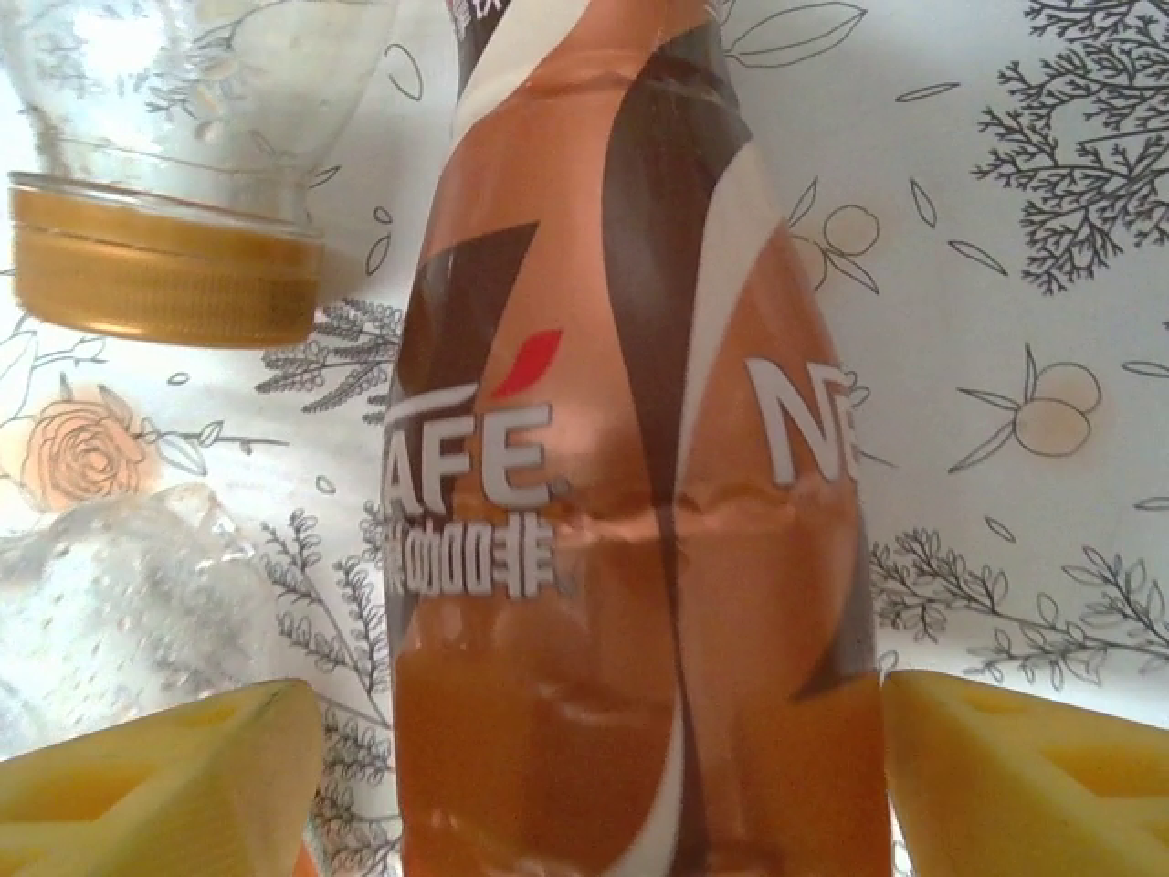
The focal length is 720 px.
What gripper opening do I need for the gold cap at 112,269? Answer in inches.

0.7

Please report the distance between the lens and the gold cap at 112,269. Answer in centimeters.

9.2

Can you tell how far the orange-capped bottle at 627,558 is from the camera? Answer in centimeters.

6.7

